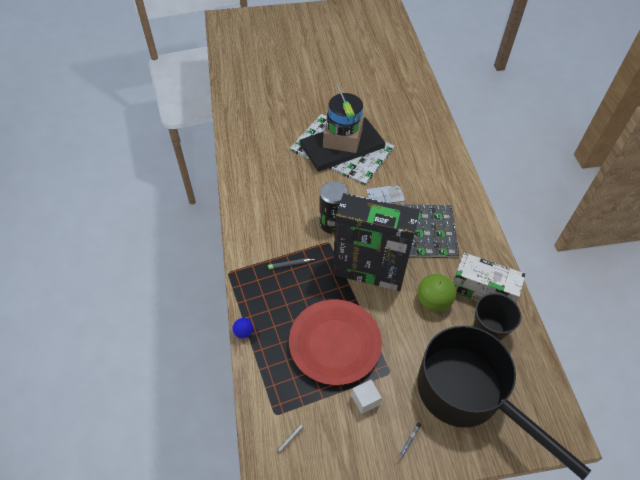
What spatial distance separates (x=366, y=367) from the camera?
1.124 metres

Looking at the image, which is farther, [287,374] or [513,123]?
[513,123]

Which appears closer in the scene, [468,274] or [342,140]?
[468,274]

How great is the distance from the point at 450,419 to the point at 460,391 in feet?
0.250

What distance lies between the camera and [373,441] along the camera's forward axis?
1.055 metres

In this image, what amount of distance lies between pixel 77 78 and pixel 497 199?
2.152 meters

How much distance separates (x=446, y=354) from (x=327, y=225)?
39.3 centimetres

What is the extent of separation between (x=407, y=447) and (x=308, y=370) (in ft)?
0.774

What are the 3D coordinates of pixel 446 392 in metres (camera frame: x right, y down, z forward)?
(0.249, 0.300, 1.107)

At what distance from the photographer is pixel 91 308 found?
6.888 ft

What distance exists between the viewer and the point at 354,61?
67.59 inches

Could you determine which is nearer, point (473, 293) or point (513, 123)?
point (473, 293)

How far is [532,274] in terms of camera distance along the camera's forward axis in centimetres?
220.3

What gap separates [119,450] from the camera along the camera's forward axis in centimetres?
180.1

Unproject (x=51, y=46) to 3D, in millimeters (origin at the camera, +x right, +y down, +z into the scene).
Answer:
(-1443, -1040, 3022)

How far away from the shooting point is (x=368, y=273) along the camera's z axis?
122.2 centimetres

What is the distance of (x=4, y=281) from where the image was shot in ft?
7.101
